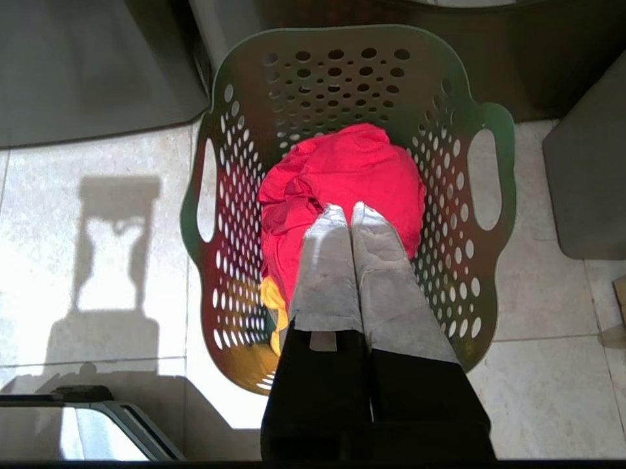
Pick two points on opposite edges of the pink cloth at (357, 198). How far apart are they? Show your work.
True size ≈ 23.4 cm
Opposite edges: (260, 235), (419, 176)
Size in the image = √((419 − 260)² + (235 − 176)²) = 170 px
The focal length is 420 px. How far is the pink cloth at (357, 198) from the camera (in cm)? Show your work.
Distance = focal length × true size / size in the image = 420 × 23.4 / 170 = 57.8 cm
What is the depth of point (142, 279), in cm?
69.0
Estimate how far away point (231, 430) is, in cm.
62.3
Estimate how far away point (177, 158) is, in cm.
75.2
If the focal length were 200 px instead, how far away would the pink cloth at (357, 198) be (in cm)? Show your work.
Distance = focal length × true size / size in the image = 200 × 23.4 / 170 = 27.5 cm
